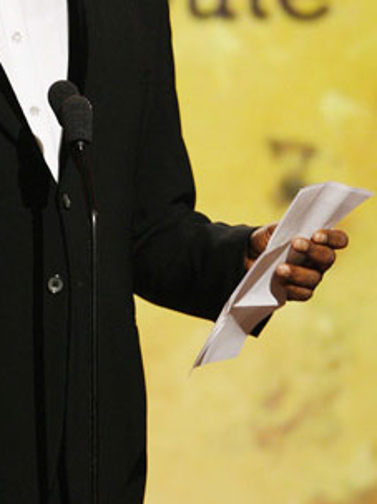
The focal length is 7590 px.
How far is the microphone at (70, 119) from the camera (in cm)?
845.3
